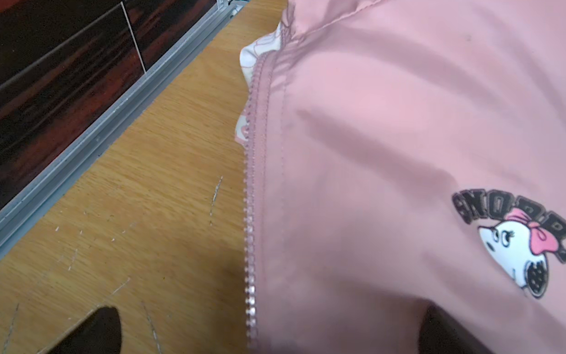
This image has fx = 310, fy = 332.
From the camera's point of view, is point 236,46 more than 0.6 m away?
no
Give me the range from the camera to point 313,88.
0.127 m
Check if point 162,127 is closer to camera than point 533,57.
no
